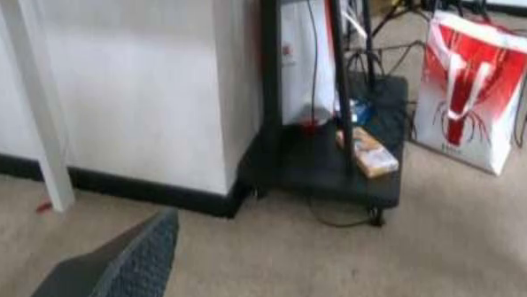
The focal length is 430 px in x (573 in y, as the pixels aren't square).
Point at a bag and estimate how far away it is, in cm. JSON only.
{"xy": [475, 62], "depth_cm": 121.0}
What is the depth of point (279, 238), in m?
1.043
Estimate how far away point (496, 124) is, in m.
1.231
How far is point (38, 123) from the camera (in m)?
0.997
